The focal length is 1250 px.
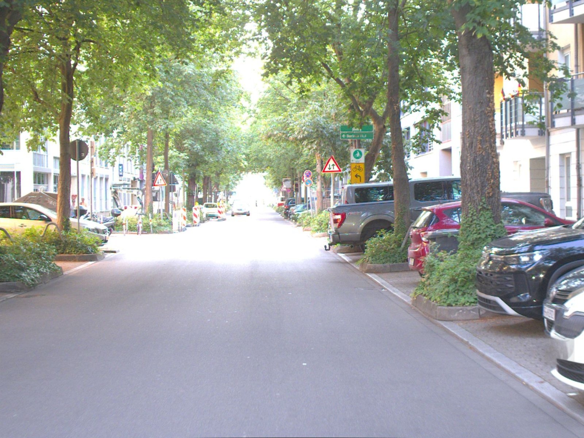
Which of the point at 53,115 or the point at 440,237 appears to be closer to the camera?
the point at 440,237

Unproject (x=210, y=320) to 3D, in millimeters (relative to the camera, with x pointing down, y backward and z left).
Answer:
(1302, -16195, 1060)

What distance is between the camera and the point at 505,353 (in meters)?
12.6

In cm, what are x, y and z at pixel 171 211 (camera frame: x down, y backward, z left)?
(-41, -7341, 710)

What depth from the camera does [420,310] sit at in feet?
58.9

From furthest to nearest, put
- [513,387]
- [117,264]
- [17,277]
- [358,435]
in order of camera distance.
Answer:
1. [117,264]
2. [17,277]
3. [513,387]
4. [358,435]

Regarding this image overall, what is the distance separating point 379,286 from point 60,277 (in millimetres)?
6863

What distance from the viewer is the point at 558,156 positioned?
3810 cm

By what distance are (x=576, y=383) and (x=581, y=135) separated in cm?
2729

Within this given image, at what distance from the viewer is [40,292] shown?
22.7 metres

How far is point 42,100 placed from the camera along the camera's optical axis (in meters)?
37.9

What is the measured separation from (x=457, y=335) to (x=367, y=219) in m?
17.0

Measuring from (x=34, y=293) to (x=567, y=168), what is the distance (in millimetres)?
19951

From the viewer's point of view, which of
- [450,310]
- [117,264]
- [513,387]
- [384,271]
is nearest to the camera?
[513,387]

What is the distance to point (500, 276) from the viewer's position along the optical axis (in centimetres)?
1452

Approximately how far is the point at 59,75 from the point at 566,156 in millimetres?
15150

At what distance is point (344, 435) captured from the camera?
27.4 ft

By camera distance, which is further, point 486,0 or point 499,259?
point 486,0

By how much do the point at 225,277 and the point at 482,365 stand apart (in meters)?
13.7

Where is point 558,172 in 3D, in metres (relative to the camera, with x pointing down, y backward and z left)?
(-1.40, -38.17, -8.12)

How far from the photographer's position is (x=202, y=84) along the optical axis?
2353 inches

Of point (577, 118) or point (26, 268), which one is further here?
point (577, 118)

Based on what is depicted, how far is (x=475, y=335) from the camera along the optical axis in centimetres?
1430
